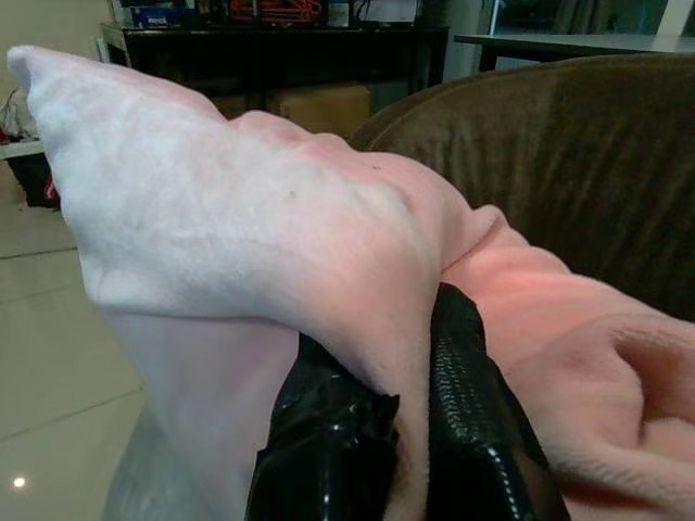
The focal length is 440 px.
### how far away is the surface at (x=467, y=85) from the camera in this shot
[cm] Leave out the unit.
72.4

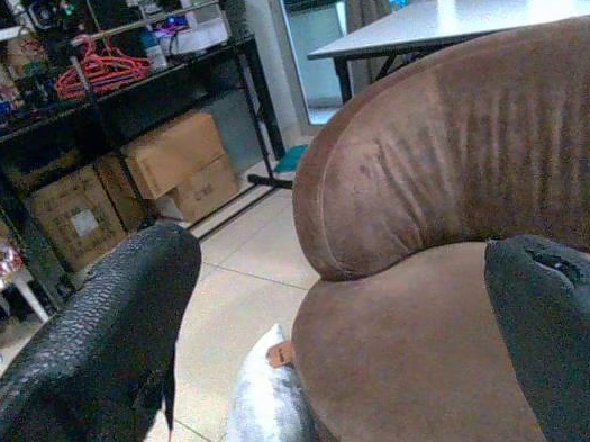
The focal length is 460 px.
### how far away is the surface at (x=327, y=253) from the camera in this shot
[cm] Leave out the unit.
88.3

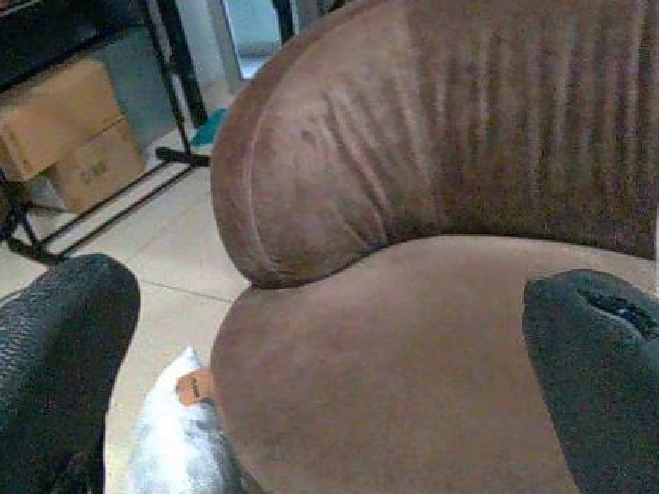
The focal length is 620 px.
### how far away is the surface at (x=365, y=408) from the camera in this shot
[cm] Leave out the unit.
67.0

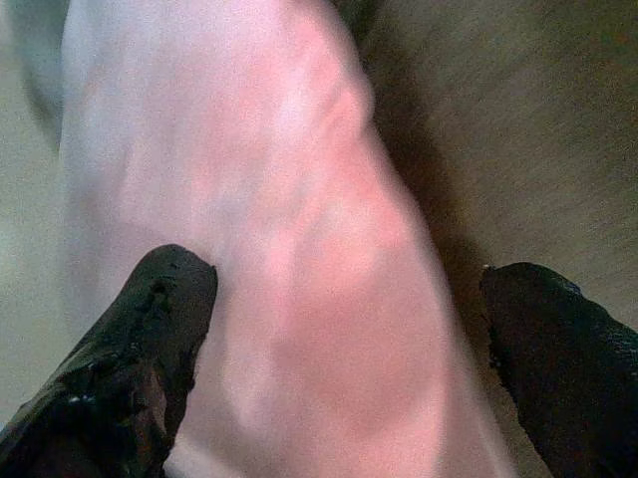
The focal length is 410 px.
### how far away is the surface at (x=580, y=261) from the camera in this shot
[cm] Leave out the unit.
13.0

